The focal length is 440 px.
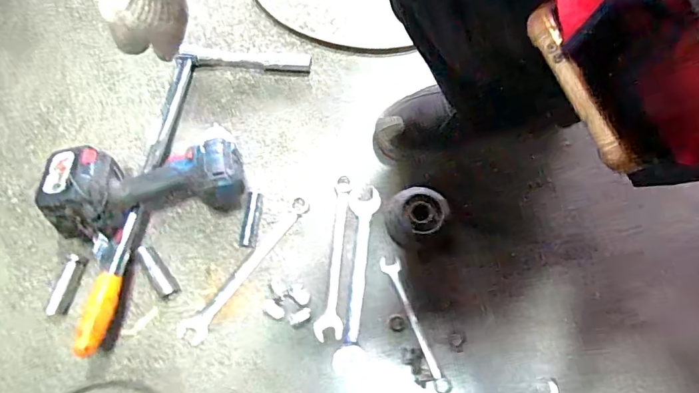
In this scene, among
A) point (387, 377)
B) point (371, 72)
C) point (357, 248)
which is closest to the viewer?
point (387, 377)

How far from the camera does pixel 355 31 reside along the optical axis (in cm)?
71.6

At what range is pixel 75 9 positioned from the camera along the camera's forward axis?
76.1cm

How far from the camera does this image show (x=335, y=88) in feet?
2.273

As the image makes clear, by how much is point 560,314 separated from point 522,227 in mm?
121

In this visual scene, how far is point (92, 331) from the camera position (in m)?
0.514

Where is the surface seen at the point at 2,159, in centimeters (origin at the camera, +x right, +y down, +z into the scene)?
(-52.8, -5.6, 66.6)

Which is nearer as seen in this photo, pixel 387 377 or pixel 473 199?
pixel 387 377

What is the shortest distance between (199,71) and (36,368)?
470 mm

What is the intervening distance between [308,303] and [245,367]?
11.0 cm

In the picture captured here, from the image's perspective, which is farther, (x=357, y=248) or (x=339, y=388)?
(x=357, y=248)

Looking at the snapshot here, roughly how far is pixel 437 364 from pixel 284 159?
0.351 meters

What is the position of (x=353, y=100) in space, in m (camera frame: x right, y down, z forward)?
(0.007, -0.149, 0.681)

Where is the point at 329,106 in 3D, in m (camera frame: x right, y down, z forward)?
(-0.031, -0.139, 0.681)

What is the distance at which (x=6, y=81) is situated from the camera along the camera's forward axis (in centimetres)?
71.3

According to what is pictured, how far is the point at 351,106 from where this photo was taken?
2.223 ft

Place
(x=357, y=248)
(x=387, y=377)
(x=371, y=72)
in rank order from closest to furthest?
(x=387, y=377) → (x=357, y=248) → (x=371, y=72)

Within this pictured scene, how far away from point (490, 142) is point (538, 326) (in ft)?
0.822

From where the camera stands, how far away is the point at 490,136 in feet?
2.006

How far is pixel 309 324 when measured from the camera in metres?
0.560

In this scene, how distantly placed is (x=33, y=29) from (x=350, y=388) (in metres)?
0.782

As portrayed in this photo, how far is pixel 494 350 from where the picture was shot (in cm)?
54.6

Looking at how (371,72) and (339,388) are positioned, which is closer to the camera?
(339,388)
